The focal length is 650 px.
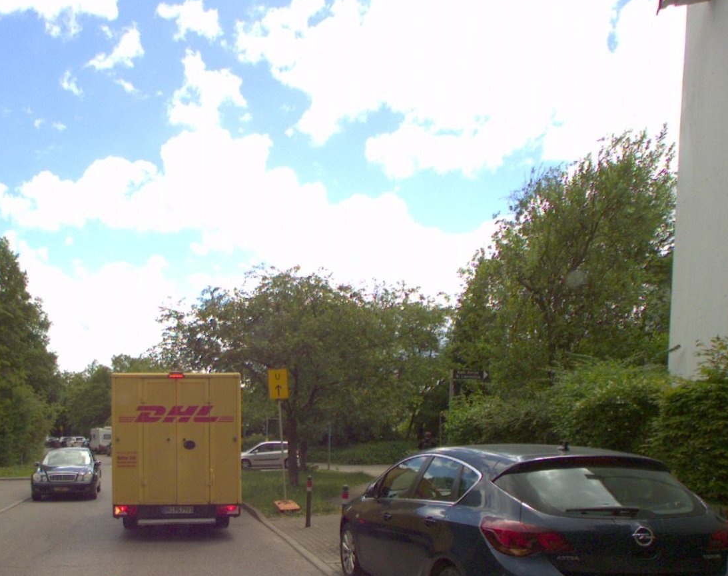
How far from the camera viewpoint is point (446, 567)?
4.47 meters

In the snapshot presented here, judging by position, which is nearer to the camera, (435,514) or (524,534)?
(524,534)

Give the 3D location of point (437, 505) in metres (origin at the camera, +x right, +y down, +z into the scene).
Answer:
(0.55, 1.58, 4.90)

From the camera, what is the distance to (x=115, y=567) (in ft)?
22.6

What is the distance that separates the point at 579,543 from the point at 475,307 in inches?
756

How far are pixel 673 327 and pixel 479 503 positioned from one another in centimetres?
925

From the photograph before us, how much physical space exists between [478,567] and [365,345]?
14.9 meters

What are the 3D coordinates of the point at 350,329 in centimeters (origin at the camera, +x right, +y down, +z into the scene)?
(-41, 104, 1741)

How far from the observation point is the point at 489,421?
40.1 feet

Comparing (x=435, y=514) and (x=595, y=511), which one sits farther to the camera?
(x=435, y=514)

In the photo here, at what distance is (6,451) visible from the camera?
25.4m

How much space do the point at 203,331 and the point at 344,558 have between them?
35.1 feet

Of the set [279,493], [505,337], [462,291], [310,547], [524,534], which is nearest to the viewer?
[524,534]

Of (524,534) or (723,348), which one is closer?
(524,534)

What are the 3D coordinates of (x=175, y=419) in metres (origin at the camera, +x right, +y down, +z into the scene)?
(-2.89, 1.93, 9.66)

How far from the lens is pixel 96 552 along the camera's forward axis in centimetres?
787

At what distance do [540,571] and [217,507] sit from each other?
6.56 meters

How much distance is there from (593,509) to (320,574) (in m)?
3.83

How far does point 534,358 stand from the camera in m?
16.2

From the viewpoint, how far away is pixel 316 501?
13506 millimetres

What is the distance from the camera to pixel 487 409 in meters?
12.7

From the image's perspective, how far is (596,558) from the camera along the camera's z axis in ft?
13.4

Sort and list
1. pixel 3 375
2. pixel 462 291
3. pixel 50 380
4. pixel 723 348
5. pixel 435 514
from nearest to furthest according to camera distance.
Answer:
pixel 435 514 < pixel 723 348 < pixel 462 291 < pixel 3 375 < pixel 50 380
